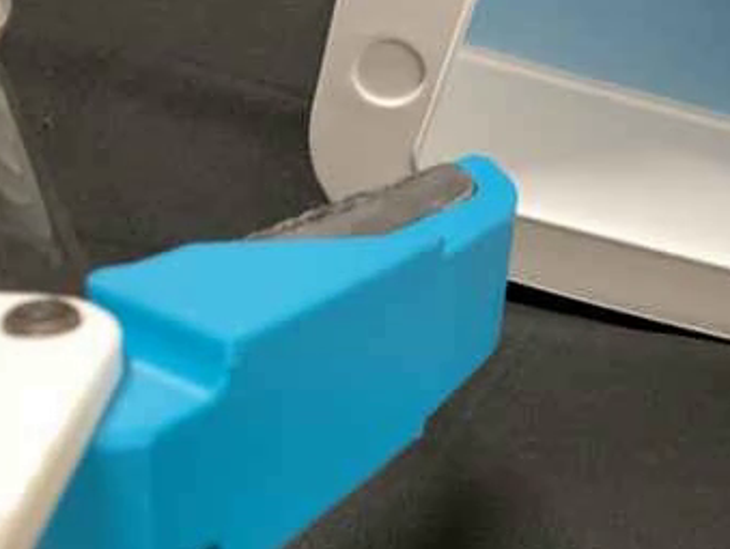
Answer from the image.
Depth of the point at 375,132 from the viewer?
24.8 centimetres

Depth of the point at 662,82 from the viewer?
33.8 centimetres

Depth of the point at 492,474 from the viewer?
22.5 centimetres

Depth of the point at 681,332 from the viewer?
28.6 centimetres

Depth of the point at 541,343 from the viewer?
26.2 centimetres

